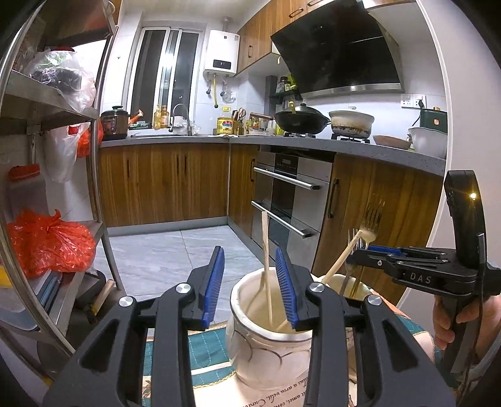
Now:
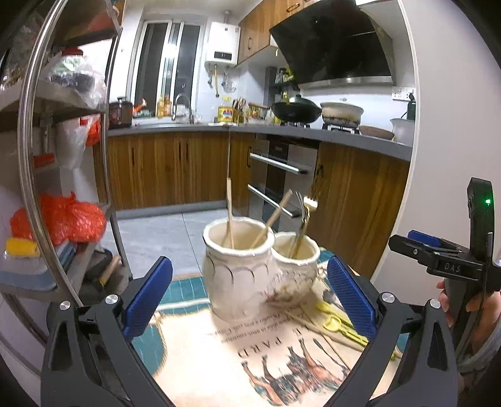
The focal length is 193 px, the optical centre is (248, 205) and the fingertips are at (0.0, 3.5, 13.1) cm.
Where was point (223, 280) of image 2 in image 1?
[267, 363]
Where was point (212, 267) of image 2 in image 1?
[248, 348]
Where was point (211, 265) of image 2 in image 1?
[247, 346]
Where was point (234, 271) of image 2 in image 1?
[286, 355]
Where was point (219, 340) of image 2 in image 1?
out of view
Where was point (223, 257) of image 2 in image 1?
[267, 342]
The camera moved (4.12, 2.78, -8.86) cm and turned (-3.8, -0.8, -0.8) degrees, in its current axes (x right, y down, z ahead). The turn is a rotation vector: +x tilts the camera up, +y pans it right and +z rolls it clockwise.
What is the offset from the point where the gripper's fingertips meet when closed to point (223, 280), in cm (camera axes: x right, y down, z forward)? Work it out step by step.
Same point in image 1: (267, 363)
Lens distortion: too large to triangulate
Depth by eye ≈ 20.2 cm
Right of the camera ≈ -2.7 cm
Down from the camera ≈ 8.3 cm
From the fingertips = (right, down, depth) − fingertips = (-2.7, 8.3, 20.2) − (0.0, 3.5, 13.1) = (-2.7, 4.8, 7.1) cm
If I closed now, would that point be between the fingertips? no
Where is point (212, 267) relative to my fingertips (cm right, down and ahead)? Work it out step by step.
Same point in image 1: (248, 348)
Lens distortion: too large to triangulate
Depth by eye ≈ 20.8 cm
Right of the camera ≈ -4.1 cm
Down from the camera ≈ 7.0 cm
From the fingertips = (right, down, depth) − fingertips = (-4.1, 7.0, 20.8) − (0.0, 3.5, 13.1) = (-4.1, 3.5, 7.7) cm
If I closed now, would that point be between the fingertips? no
